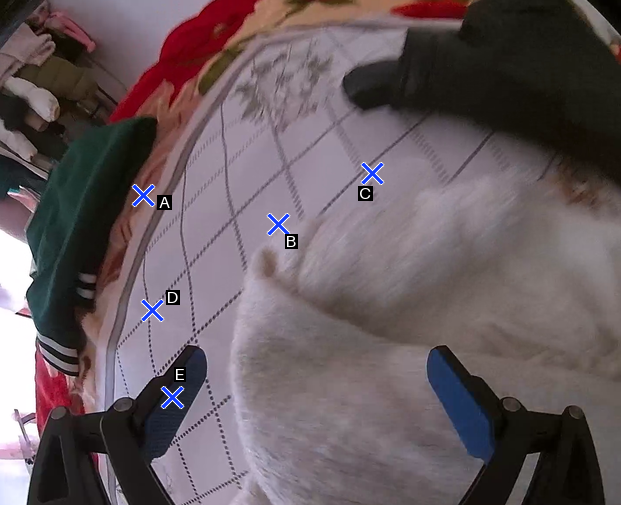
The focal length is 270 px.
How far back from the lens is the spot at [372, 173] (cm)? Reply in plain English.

The spot at [372, 173] has a depth from the camera of 20.4 centimetres.

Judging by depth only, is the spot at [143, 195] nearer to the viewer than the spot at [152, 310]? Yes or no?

No.

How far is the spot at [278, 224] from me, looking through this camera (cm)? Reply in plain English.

The distance between the camera and the spot at [278, 224] comes out to 21.6 centimetres.

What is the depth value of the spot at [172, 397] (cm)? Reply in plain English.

The camera depth at the spot at [172, 397] is 7.2 centimetres.

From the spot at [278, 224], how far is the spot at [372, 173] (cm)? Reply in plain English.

A straight line from the spot at [278, 224] to the spot at [372, 173] would be 8.5 centimetres long.

